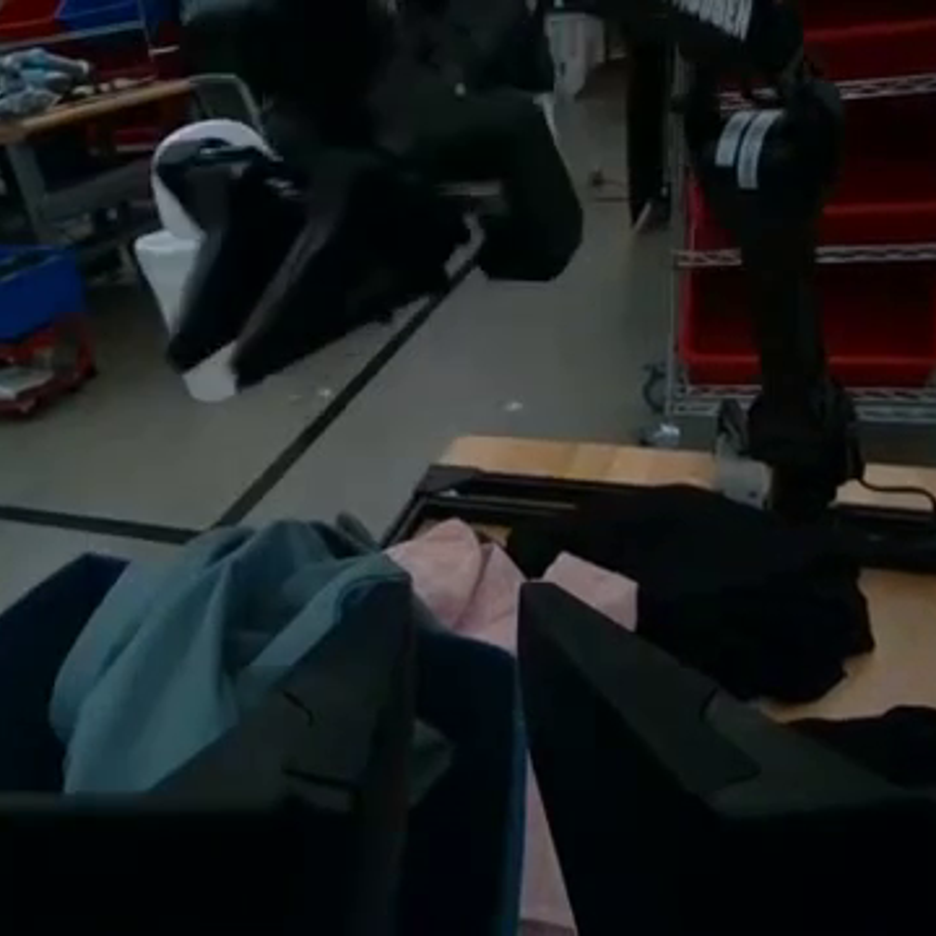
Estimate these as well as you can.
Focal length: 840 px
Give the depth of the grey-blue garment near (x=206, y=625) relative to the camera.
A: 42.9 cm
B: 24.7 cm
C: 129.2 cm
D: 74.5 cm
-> B
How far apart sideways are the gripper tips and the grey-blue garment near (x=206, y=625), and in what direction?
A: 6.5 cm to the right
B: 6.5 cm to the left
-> B
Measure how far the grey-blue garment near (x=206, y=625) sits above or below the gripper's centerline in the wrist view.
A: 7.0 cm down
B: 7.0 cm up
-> A
